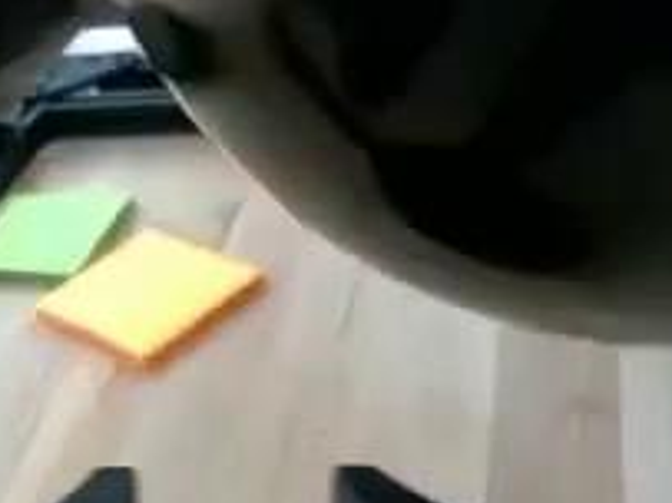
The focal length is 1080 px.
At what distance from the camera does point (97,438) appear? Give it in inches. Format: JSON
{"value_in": 15.9}
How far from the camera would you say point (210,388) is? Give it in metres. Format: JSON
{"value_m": 0.425}
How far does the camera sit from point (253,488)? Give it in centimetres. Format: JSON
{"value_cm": 37.5}
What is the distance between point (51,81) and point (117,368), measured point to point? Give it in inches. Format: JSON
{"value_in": 11.1}
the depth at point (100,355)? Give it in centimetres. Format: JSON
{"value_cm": 45.0}
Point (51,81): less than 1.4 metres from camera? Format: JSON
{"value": true}
